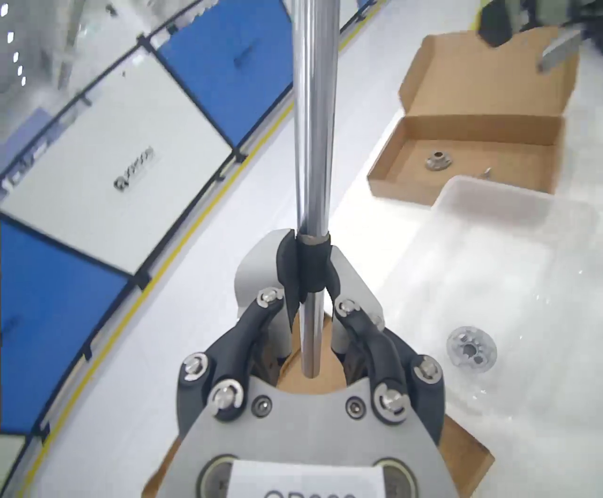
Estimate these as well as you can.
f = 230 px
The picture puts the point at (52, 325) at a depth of 1.18 meters.
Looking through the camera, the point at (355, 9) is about 1.98 meters away.
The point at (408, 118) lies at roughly 0.51 meters from the camera.
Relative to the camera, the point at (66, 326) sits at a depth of 1.23 meters.
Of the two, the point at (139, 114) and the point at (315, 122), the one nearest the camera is the point at (315, 122).
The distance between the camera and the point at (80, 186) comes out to 1.21 meters.
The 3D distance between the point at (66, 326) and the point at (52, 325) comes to 0.06 meters.
